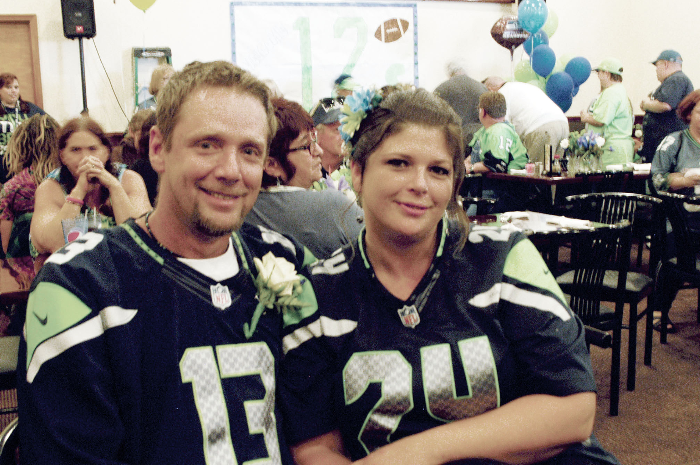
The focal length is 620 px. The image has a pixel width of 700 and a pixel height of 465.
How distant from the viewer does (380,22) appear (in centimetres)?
798

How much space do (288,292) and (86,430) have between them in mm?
398

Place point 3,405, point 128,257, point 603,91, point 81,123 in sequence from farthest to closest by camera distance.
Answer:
point 603,91 → point 3,405 → point 81,123 → point 128,257

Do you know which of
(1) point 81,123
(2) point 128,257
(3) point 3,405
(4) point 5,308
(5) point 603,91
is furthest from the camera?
(5) point 603,91

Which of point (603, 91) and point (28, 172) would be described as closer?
point (28, 172)

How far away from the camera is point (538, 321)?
3.92ft

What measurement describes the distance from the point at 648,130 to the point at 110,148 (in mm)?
5742

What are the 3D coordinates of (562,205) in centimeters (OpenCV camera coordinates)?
(180, -23, 521)

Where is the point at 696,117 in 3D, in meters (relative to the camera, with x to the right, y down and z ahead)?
(2.40, -0.80, 4.26)

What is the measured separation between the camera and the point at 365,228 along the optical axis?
1.36 meters

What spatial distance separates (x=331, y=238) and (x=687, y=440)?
5.74 ft

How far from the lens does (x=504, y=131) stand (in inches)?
212

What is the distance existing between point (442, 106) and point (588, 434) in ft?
2.40

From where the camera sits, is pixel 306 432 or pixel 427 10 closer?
pixel 306 432

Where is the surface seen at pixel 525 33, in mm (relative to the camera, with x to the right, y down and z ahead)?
(2201, -2500, 7787)

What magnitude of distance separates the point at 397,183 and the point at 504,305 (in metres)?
0.32

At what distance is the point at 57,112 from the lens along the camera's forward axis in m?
7.07

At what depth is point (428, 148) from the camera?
127 cm

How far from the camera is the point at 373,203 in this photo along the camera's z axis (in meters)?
1.29

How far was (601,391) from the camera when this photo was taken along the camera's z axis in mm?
3004

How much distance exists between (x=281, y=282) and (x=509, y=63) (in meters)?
8.13

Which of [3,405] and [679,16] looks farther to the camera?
[679,16]

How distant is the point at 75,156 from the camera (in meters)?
2.62
